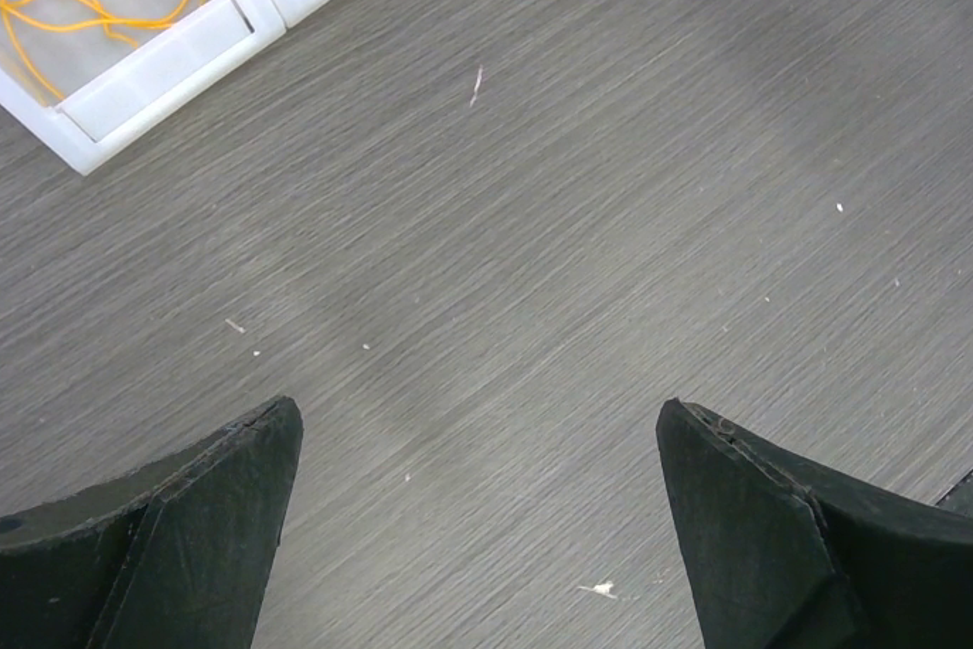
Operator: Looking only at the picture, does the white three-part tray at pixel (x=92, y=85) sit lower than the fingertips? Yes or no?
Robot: No
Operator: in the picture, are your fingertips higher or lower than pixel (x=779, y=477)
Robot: Higher
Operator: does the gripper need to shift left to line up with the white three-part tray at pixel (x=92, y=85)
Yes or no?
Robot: Yes
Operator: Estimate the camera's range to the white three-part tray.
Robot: 26.8 cm
